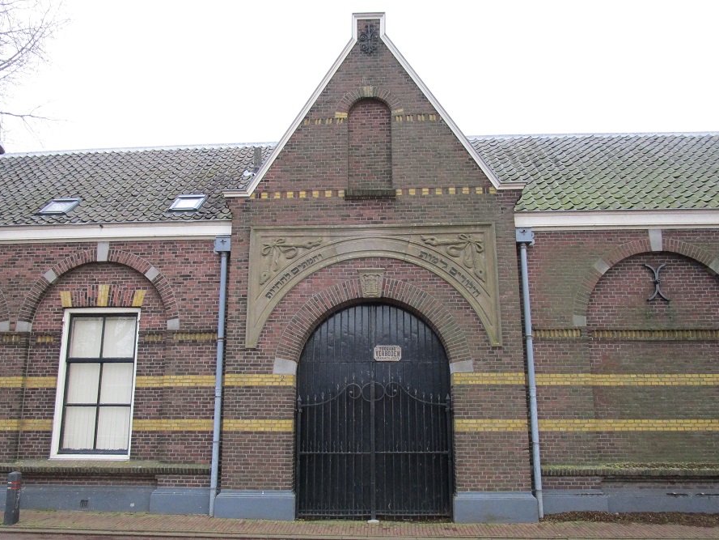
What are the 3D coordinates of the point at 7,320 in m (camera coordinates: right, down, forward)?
(-7.05, 1.00, 11.23)

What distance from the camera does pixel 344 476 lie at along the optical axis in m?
10.2

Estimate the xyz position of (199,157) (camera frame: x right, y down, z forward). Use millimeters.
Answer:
(-4191, -2941, 14769)

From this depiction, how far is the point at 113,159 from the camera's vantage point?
14.9 metres

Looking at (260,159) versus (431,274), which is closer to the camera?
(431,274)

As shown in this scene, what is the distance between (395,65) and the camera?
11323 millimetres

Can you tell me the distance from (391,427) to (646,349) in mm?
5025

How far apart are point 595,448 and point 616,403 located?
0.93 metres

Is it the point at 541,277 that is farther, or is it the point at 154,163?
the point at 154,163

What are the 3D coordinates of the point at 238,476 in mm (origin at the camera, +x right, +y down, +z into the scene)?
(-2122, 3604, 9885)

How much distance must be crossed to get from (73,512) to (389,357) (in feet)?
21.0

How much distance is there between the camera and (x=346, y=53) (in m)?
11.4

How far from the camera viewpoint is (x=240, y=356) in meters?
10.4

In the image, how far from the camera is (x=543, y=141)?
15.2m

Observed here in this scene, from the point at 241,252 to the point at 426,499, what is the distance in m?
5.61

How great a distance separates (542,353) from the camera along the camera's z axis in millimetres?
10562

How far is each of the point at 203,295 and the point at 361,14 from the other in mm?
6449

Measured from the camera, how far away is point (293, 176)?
11.0 m

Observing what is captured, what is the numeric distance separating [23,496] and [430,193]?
9.45 meters

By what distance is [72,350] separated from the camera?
37.0 feet
